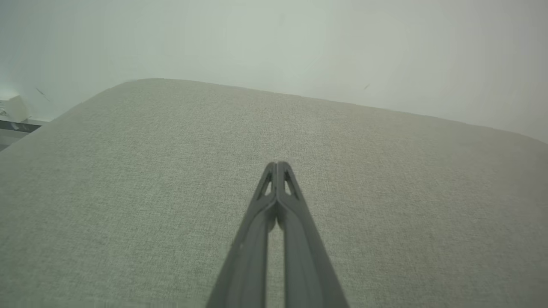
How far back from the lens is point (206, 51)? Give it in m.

0.565

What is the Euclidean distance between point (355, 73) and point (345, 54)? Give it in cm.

6.4

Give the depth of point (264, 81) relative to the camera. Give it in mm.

607

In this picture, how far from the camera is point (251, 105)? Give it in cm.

36.3

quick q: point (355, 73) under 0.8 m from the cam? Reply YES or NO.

YES

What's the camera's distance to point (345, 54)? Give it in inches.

21.7

